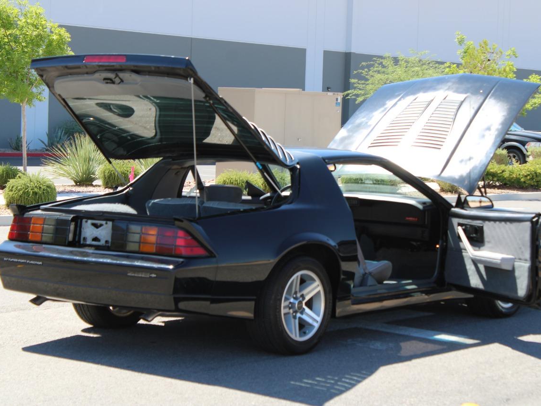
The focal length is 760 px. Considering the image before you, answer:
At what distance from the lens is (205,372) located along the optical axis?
15.7 ft

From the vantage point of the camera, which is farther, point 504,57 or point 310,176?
point 504,57

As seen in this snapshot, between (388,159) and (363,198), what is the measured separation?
0.51m

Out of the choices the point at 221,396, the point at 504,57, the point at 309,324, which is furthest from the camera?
the point at 504,57

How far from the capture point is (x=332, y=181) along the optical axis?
553 centimetres

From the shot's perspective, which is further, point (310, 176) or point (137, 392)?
point (310, 176)

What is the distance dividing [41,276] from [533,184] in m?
18.3

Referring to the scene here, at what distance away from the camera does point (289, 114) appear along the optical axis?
18887mm

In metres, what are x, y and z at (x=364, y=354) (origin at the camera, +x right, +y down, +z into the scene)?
(0.65, 1.05, 5.28)

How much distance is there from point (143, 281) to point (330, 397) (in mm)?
1309

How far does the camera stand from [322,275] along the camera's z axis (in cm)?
516

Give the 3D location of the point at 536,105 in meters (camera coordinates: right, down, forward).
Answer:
(10.41, -3.81, 29.66)

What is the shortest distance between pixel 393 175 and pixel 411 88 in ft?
3.73

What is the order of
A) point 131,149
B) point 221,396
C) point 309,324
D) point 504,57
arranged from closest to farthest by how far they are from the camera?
point 221,396
point 309,324
point 131,149
point 504,57

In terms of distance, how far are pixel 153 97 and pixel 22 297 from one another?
2.84m

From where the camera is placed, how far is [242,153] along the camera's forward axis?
5823mm

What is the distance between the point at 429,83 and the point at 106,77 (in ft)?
11.0

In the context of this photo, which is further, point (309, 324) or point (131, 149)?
point (131, 149)

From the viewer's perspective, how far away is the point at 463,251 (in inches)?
229

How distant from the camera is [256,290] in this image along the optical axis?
4.86 metres

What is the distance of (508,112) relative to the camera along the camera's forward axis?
6.14 m

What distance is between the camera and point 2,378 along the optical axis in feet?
15.2

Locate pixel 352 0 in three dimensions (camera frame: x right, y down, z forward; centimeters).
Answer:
(429, -1062, 3992)
